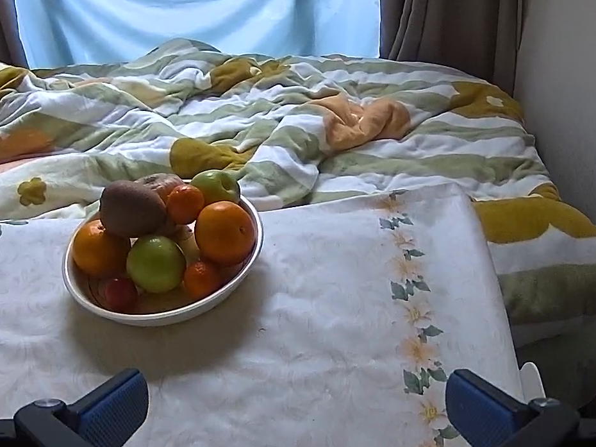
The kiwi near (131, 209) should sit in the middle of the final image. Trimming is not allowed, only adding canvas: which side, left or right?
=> left
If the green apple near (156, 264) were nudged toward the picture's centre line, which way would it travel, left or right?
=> right
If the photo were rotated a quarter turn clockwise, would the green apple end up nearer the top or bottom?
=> top
